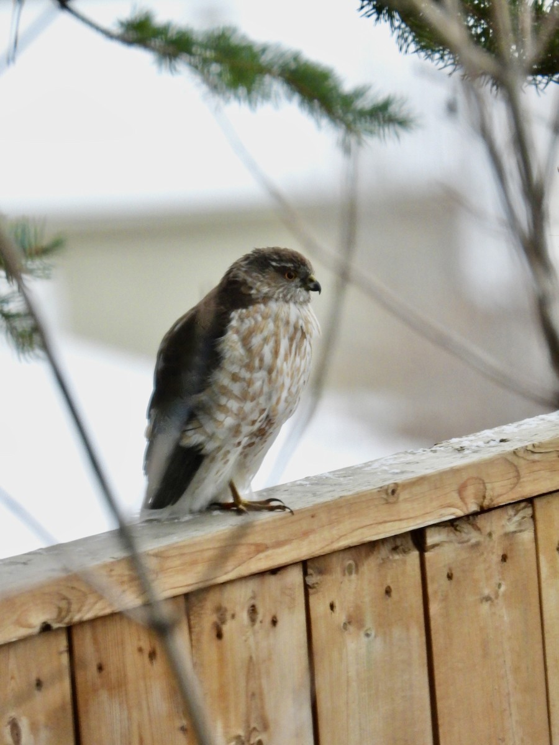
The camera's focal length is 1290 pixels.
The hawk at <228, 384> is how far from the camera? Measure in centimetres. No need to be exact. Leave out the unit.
106
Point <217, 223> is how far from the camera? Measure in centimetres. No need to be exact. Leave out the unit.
92
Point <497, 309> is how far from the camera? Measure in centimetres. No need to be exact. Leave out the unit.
117
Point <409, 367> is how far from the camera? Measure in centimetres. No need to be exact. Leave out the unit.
136
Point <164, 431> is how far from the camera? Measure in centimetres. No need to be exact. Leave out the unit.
102
